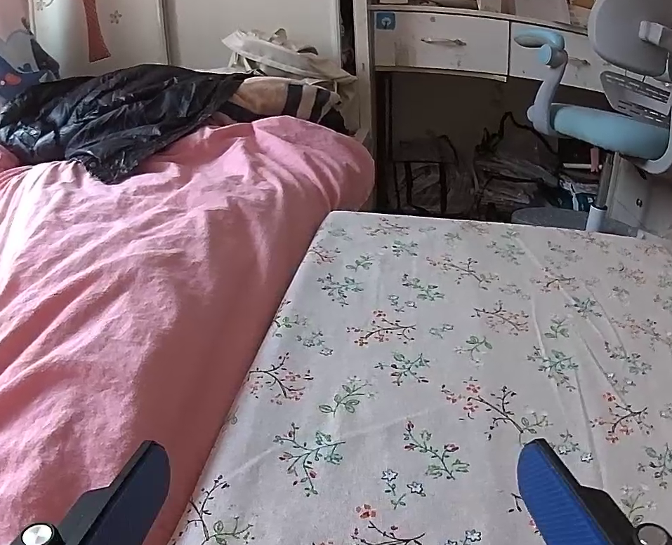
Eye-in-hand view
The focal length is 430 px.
* **distance camera to the point at (255,533) (cm):** 20.4
* **distance camera to the pink bed @ (28,324) (cm):** 28.1
* **distance camera to the point at (524,365) (cm):** 32.4
* **distance camera to the point at (283,193) (cm):** 56.3
* **distance camera to the point at (578,510) (cm):** 6.7
